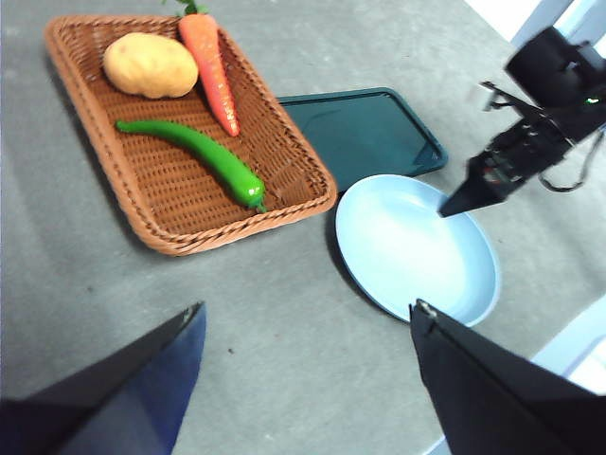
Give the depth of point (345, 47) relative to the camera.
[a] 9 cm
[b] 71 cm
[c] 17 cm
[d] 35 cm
b
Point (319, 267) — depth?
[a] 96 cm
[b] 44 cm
b
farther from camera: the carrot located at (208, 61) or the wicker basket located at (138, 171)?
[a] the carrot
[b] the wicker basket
a
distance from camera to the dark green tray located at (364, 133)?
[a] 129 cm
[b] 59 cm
b
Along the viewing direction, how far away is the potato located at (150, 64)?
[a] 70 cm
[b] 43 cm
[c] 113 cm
b
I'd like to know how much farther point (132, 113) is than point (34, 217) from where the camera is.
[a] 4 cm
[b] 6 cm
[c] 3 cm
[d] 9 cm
d
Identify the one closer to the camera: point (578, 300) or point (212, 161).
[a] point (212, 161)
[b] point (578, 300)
a
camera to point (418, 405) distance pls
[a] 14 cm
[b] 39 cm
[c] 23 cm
b
